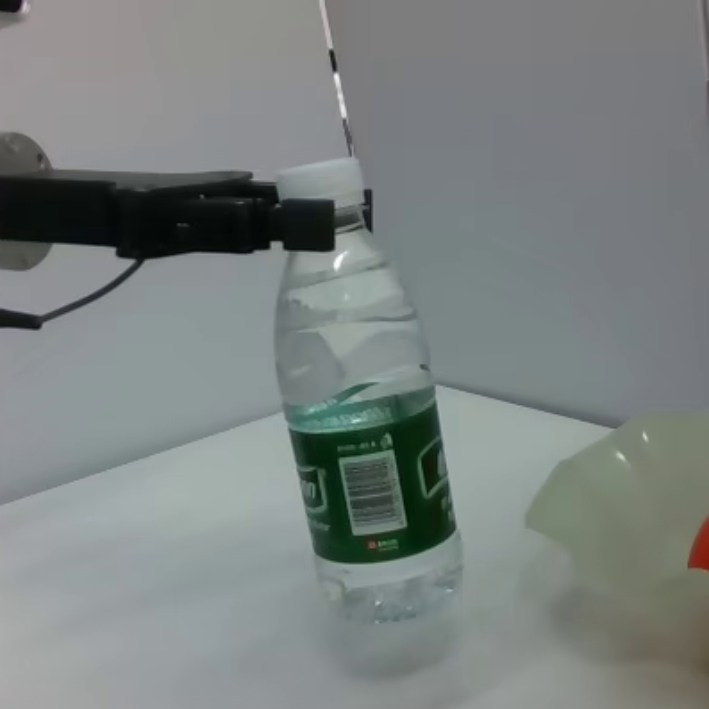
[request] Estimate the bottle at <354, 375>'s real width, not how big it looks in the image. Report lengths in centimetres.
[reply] 6.0
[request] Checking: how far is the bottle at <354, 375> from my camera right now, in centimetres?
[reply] 42.1
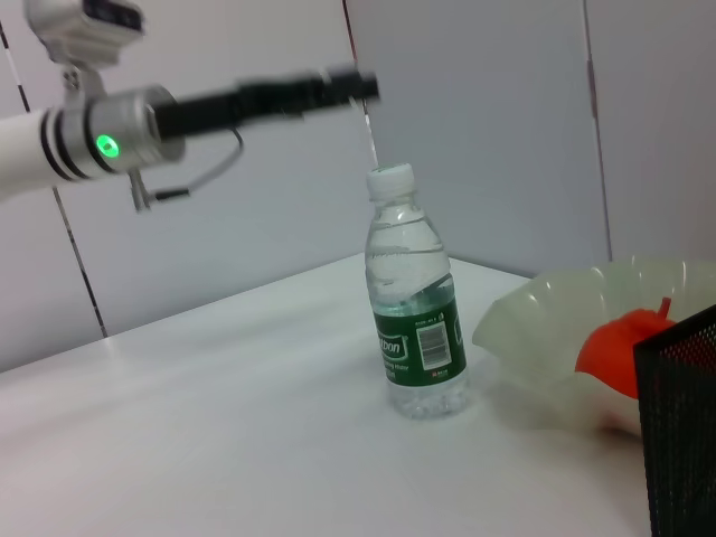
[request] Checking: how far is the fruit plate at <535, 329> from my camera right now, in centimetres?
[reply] 51.2
